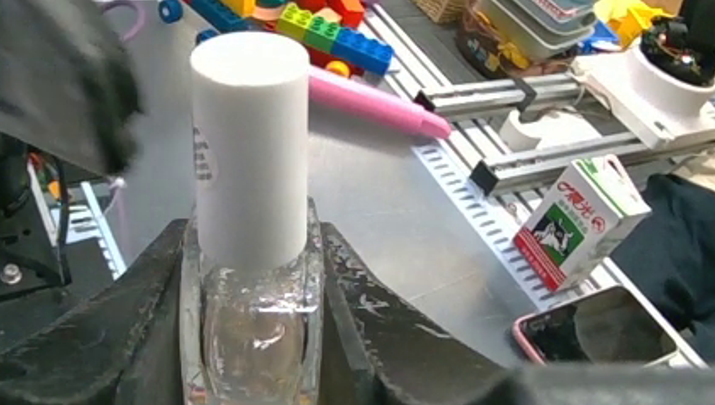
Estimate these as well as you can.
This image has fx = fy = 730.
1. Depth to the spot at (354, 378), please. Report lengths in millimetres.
79
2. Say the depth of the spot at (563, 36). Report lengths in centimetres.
243.5
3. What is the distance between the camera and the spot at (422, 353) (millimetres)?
85
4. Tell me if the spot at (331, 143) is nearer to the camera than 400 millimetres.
No
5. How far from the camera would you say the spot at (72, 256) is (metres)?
0.532
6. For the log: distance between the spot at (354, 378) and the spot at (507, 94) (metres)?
0.820
